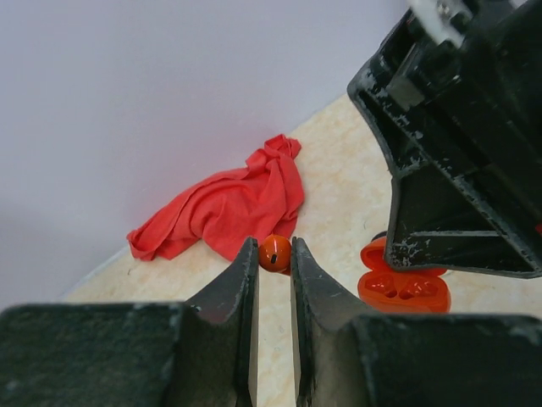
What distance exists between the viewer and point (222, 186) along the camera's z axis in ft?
1.802

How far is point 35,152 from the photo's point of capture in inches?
21.91

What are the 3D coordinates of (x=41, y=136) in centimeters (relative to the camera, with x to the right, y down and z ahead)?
(-39.2, -11.4, 54.9)

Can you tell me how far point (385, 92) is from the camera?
10.2 cm

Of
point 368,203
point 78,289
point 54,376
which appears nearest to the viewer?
point 54,376

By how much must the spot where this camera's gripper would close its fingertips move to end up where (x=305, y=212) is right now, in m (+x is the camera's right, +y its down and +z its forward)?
(0.049, -0.005, 0.401)

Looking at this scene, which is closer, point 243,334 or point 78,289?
point 243,334

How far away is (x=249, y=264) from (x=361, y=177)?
46.9 centimetres

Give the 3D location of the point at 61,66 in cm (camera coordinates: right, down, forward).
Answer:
(-33.8, -21.7, 51.6)

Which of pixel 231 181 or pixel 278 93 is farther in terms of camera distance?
pixel 278 93

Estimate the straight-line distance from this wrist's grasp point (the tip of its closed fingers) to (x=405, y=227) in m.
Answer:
0.063

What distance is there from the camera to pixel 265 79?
26.47 inches

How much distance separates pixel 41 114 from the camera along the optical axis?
53.5 cm

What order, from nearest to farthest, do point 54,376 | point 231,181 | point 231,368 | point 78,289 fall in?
point 54,376 → point 231,368 → point 231,181 → point 78,289

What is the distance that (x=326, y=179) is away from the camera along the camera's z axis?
0.583 m

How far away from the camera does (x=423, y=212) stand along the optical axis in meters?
0.147

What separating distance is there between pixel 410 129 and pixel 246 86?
23.79 inches

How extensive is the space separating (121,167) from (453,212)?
0.619 meters

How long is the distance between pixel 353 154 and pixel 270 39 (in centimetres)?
27.8

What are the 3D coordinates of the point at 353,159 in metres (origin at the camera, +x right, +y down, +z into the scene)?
(0.139, -0.078, 0.589)

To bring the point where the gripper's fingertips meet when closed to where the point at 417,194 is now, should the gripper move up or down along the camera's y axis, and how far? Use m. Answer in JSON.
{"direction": "up", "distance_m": 0.023}

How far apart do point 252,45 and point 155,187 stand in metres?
0.341

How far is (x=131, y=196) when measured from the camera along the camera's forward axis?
2.182 ft

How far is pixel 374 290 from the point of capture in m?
0.187

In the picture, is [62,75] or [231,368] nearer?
[231,368]

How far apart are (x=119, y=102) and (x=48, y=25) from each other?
0.461 feet

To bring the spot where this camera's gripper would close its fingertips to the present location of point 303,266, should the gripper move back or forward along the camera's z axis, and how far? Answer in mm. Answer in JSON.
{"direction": "back", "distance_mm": 42}
